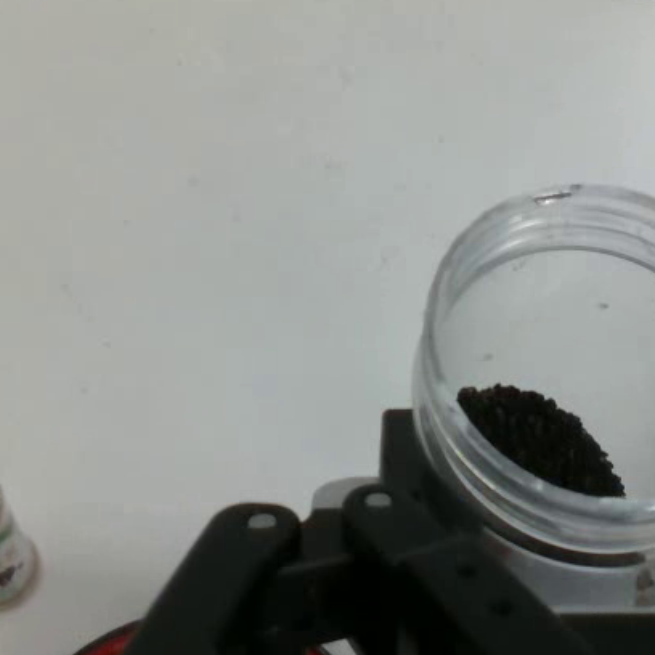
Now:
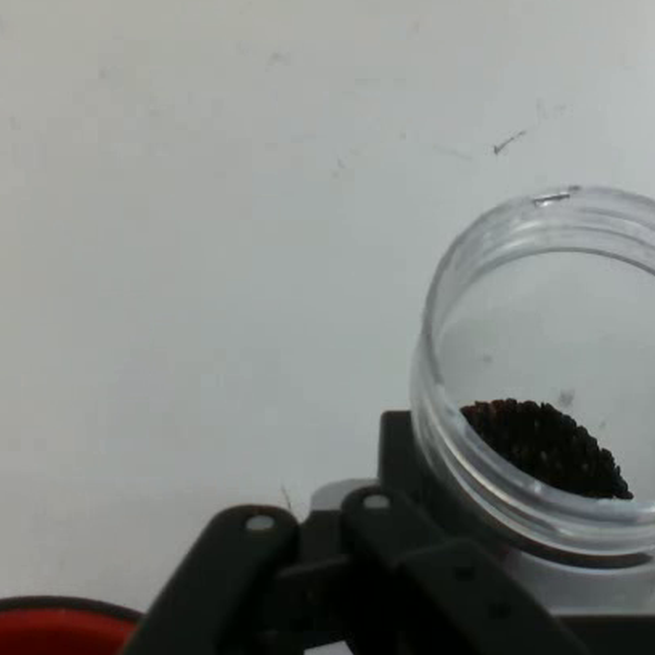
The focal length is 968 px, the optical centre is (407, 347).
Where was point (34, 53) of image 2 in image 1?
[134, 162]
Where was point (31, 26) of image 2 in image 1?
[130, 137]
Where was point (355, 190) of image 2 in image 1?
[394, 281]
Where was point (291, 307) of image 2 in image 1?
[348, 378]
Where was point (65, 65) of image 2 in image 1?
[160, 172]
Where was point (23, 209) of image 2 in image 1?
[137, 297]
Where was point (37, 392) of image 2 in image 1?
[160, 446]
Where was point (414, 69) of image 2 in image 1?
[439, 177]
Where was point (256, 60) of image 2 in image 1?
[312, 168]
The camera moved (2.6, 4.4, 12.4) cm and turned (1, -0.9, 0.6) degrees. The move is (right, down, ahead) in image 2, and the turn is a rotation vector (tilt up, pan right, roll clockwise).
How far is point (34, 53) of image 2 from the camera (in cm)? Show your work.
In image 1: (134, 162)
Lens distortion: small
Corrected for the turn = (134, 162) rotated by (-1, 0.9, -0.6) degrees = (149, 183)
Parallax in y = 183 - 53 = 130 px
Pixels from centre = 183 - 347 = -164 px
Depth = (focal length * move down - pixels from centre * move ahead) / parallax = (968 * 4.4 - (-164) * 12.4) / 130 = (4259.2 - (-2033.6)) / 130 = 6292.8 / 130 = 48.4 cm
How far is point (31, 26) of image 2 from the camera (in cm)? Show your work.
In image 1: (130, 137)
Lens distortion: small
Corrected for the turn = (130, 137) rotated by (-1, 0.9, -0.6) degrees = (145, 158)
Parallax in y = 158 - 26 = 132 px
Pixels from centre = 158 - 347 = -189 px
Depth = (focal length * move down - pixels from centre * move ahead) / parallax = (968 * 4.4 - (-189) * 12.4) / 132 = (4259.2 - (-2343.6)) / 132 = 6602.8 / 132 = 50.0 cm
